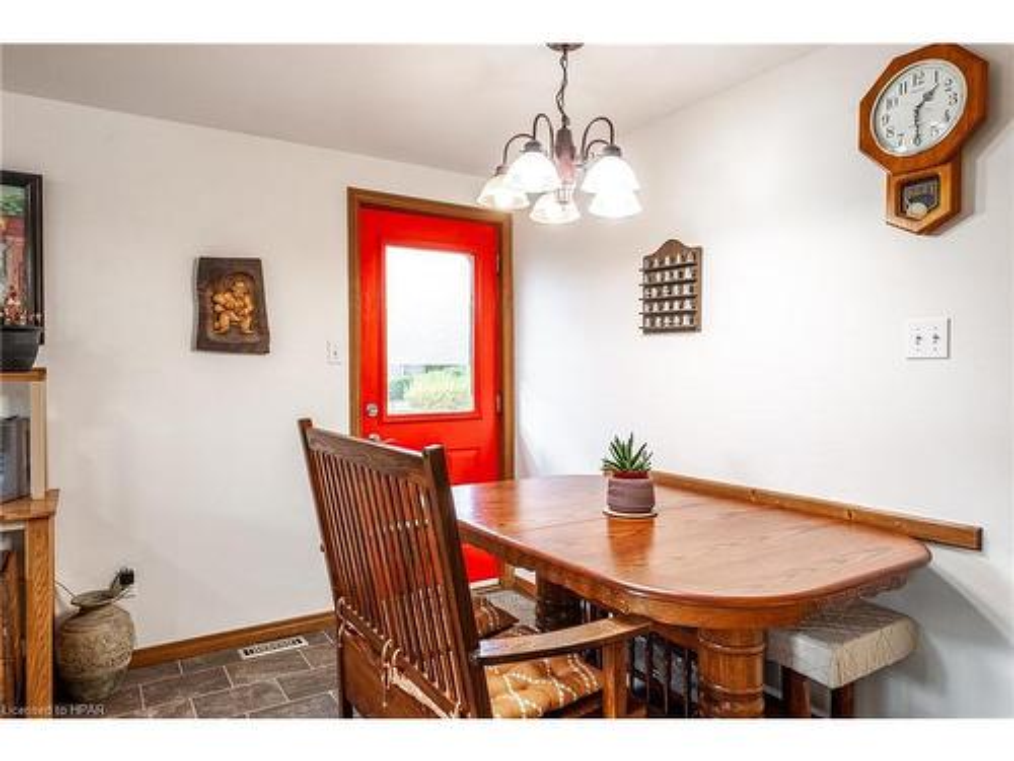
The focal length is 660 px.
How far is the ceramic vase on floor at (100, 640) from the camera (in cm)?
228.1
